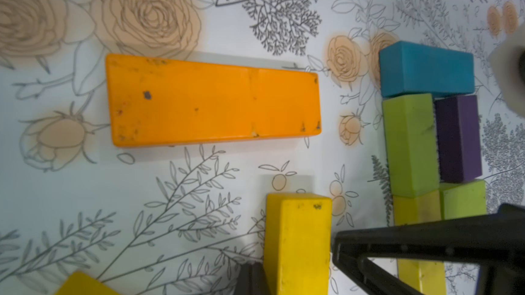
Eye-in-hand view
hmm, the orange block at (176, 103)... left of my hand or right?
Left.
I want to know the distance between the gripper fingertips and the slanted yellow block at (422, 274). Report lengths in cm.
11.9 cm.
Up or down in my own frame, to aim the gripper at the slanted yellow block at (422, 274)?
Down.
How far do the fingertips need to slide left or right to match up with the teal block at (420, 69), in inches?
Right by 4.3 in.
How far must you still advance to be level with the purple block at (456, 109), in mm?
87 mm.
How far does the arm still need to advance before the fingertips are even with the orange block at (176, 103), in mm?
12 mm.
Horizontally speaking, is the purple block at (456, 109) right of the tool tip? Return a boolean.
True
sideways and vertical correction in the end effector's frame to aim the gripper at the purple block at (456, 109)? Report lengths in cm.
Right by 15.3 cm, up by 4.9 cm.
